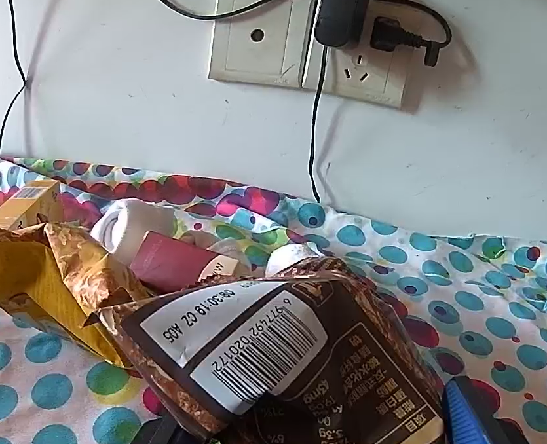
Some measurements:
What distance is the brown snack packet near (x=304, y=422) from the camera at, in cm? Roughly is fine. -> About 9 centimetres from the camera.
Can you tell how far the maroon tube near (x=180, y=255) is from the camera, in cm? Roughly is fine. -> About 20 centimetres from the camera.
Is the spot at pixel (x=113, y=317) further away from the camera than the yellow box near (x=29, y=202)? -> No.
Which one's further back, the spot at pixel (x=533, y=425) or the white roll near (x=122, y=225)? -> The white roll near (x=122, y=225) sits farther back.
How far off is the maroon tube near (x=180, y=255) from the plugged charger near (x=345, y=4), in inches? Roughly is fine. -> About 8 inches.
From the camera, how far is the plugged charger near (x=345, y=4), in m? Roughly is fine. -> The depth is 0.25 metres.
